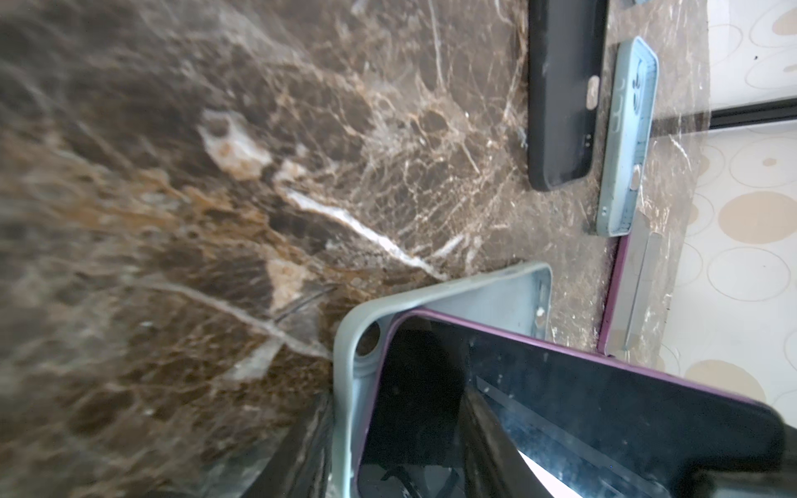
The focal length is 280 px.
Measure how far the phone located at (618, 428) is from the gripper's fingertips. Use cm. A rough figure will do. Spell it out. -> eight centimetres
